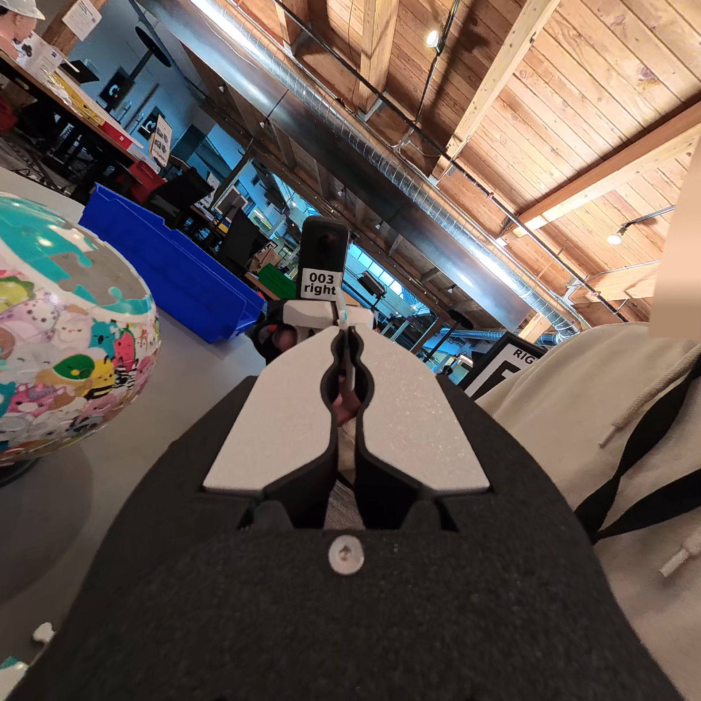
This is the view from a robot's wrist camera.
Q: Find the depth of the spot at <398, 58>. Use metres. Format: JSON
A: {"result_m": 3.17}
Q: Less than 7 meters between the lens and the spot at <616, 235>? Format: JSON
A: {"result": true}
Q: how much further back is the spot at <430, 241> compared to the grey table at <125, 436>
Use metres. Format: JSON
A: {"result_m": 4.05}
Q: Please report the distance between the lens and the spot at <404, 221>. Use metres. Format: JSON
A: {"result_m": 4.28}
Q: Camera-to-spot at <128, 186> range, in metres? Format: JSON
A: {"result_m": 2.37}
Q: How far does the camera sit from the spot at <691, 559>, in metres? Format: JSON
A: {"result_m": 0.17}
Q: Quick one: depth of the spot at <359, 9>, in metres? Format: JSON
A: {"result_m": 2.95}
